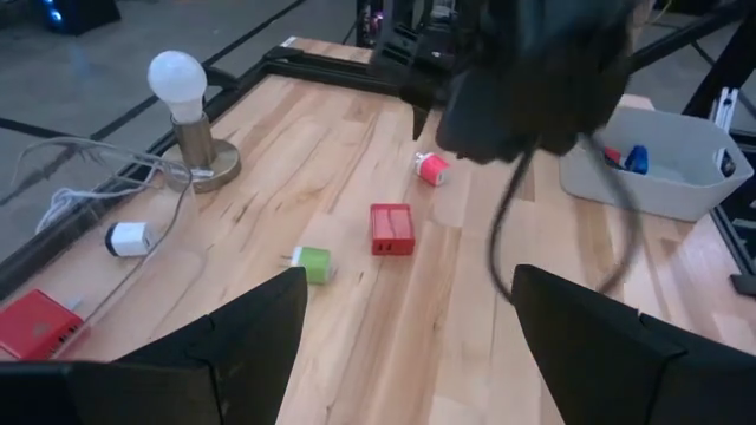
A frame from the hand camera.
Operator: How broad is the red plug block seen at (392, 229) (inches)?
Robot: roughly 1.8 inches
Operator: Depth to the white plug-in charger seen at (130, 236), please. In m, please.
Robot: roughly 0.381 meters
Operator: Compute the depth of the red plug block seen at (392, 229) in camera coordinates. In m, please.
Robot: roughly 0.428 meters
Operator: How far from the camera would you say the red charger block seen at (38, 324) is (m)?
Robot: roughly 0.314 meters
